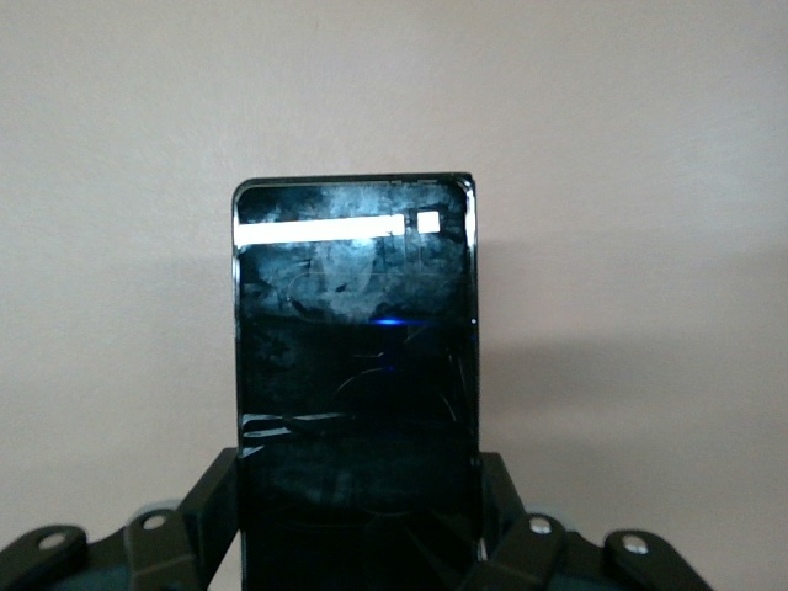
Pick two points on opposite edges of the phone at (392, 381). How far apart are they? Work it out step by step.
Physical span ≈ 7.0 cm
Edges: (238, 385), (478, 380)
Span in pixels = √((478 - 238)² + (385 - 380)²) = 240 px
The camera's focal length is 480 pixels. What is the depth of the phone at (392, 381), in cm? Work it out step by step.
Depth = focal length · physical span / span in pixels = 480 · 7.0 / 240 = 14.0 cm
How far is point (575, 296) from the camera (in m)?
0.230
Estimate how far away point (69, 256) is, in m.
0.226
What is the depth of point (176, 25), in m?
0.223
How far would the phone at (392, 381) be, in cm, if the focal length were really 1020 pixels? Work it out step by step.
Depth = focal length · physical span / span in pixels = 1020 · 7.0 / 240 = 29.8 cm
